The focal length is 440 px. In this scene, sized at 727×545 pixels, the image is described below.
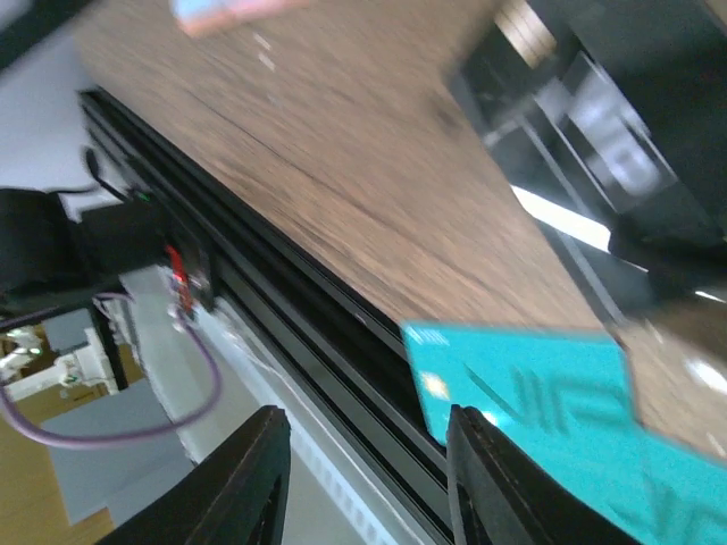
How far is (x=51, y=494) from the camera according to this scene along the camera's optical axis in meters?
2.93

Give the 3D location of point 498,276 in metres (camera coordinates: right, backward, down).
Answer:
(0.043, -0.140, 0.001)

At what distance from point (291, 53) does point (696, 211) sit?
0.522 ft

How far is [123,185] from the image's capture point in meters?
0.51

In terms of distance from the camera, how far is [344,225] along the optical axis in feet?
0.64

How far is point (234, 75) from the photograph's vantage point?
230 mm

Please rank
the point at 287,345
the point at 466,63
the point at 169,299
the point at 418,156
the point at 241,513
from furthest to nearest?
the point at 169,299, the point at 287,345, the point at 418,156, the point at 466,63, the point at 241,513

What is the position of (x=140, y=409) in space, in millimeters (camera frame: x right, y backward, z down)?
(-1666, -3316, 1033)

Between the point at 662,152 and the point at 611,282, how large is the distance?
0.03 m

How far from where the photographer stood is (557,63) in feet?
0.35

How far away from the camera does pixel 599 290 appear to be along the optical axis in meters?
0.12

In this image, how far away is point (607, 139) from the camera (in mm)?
102

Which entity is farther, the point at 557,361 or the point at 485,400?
the point at 485,400

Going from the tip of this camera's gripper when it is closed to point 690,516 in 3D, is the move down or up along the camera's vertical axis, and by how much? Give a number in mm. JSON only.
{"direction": "down", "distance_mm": 29}

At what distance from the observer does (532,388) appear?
0.466 ft

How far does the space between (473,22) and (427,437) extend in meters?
0.16

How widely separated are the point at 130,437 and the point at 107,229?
0.522ft

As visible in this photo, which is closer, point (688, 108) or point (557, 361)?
point (688, 108)

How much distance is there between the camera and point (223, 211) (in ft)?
1.02

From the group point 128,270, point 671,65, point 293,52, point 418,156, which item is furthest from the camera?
point 128,270

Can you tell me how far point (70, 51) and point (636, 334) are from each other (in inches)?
26.29

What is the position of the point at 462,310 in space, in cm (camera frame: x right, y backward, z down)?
(3.6, -15.6, 1.3)

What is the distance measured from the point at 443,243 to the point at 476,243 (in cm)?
1.4

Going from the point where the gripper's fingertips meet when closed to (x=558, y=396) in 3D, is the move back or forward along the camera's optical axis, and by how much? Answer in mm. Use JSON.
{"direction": "forward", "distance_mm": 40}

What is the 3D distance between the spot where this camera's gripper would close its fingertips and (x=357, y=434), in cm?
16.3

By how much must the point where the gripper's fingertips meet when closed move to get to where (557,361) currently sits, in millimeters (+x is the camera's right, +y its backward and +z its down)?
(57, -37, -8)
